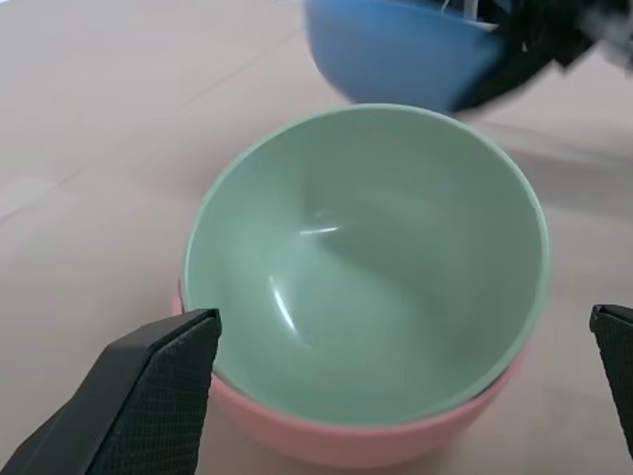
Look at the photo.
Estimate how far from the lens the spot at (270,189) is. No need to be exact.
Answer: About 24 centimeters.
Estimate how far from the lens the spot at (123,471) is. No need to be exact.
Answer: About 6 centimeters.
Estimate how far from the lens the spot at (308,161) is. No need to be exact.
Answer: About 24 centimeters.
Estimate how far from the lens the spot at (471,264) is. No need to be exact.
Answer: About 22 centimeters.
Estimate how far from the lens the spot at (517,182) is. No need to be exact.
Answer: About 20 centimeters.
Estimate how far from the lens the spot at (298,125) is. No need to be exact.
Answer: About 23 centimeters.
